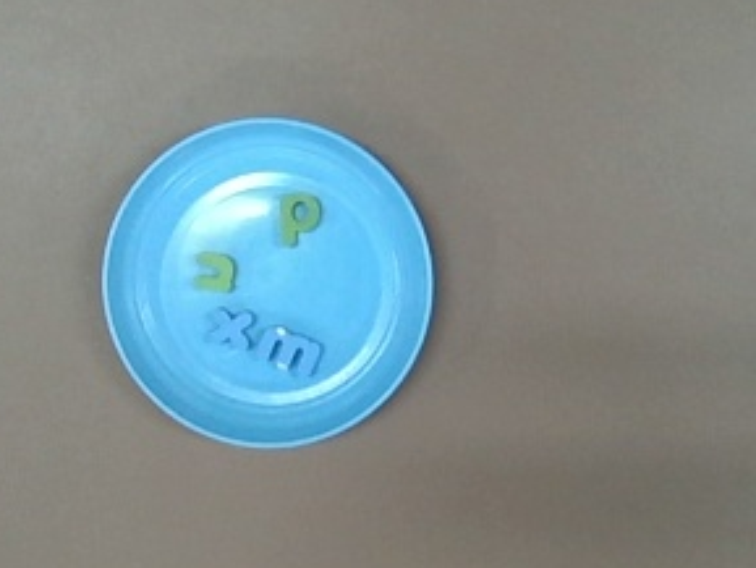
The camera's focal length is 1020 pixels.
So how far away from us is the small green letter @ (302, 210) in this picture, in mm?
624 mm

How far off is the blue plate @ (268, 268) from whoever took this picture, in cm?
63.0 cm

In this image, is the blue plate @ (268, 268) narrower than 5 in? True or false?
False

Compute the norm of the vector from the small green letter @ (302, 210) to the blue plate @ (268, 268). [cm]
4.1 cm

